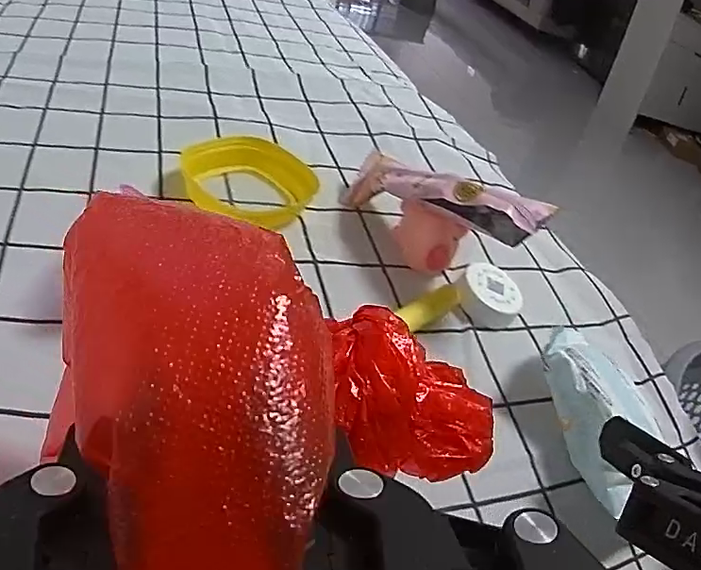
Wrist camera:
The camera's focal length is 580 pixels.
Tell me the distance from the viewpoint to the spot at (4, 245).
It's roughly 9.3 in from the lens.
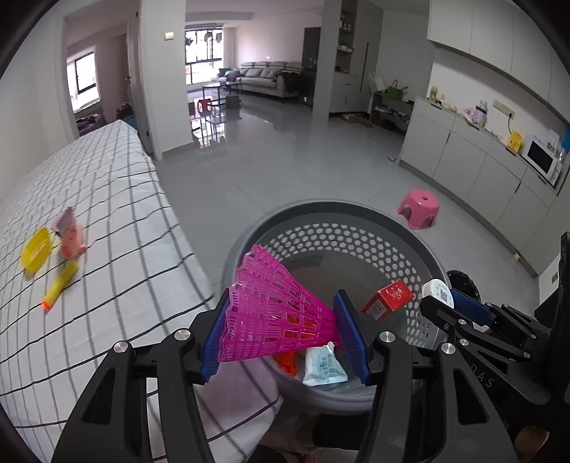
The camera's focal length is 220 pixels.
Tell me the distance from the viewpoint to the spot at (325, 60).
It's roughly 94.2 in from the lens.
